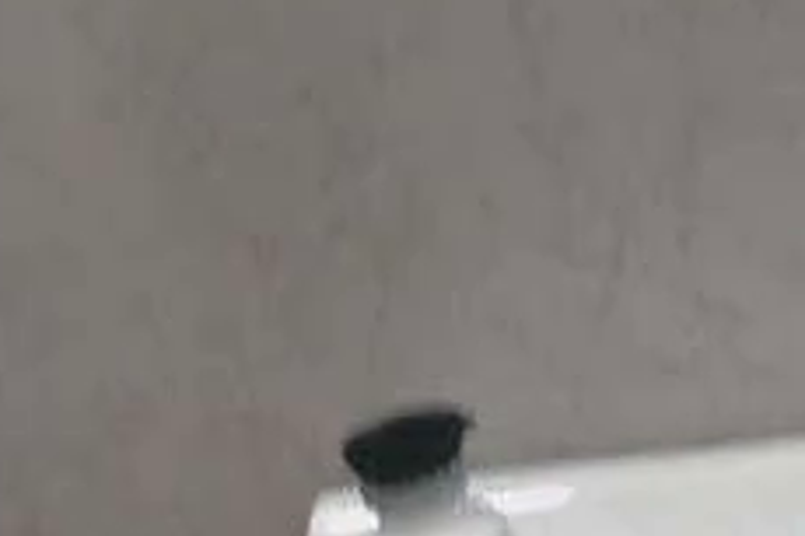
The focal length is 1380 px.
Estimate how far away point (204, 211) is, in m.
0.492
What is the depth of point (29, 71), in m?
0.488
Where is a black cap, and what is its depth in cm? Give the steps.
Position in the image: (407, 443)
Endpoints: (347, 468), (466, 428)
Size in pixels = √((466 - 347)² + (468 - 428)²) = 126 px
True size ≈ 3.0 cm
Depth = focal length · true size / size in pixels = 1380 · 3.0 / 126 = 32.9 cm
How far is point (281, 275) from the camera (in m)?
0.493
